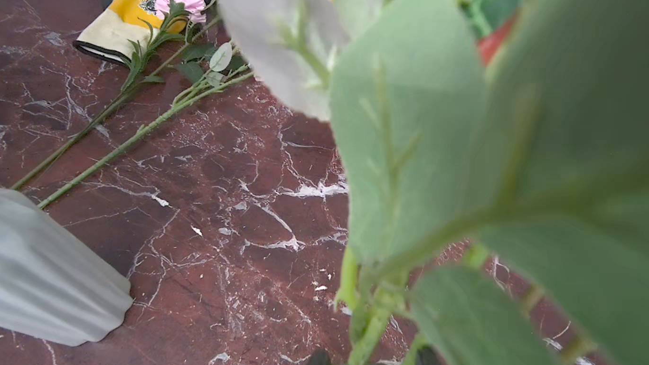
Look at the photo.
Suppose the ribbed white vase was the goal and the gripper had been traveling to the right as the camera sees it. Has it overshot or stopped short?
Overshot.

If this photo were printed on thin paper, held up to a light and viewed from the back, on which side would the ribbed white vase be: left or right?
Right.

